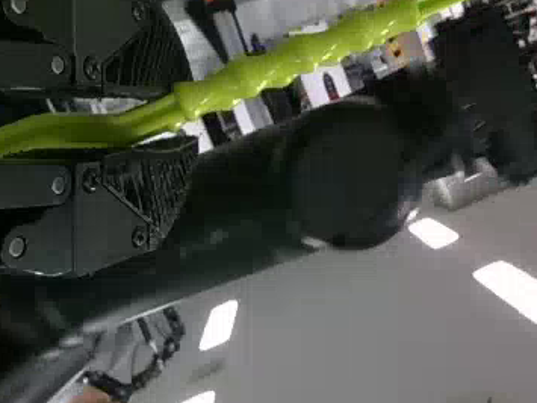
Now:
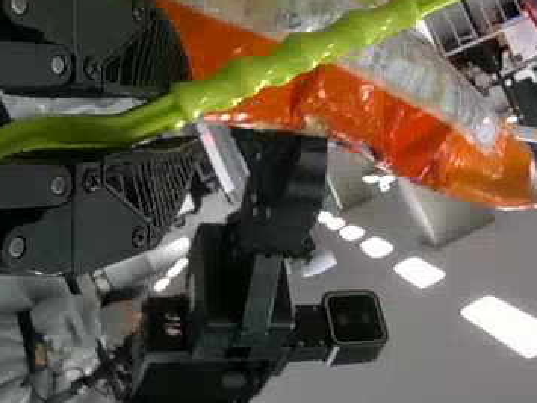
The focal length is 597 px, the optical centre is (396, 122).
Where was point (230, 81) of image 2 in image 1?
moved
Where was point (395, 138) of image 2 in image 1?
moved
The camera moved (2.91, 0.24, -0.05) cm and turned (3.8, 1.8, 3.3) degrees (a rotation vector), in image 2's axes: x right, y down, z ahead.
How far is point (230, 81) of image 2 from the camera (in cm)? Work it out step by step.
In image 1: it moved, so can't triangulate
Estimated depth ≈ 14.1 cm
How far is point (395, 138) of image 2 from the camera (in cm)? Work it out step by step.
In image 1: it moved, so can't triangulate
Estimated depth ≈ 21.6 cm
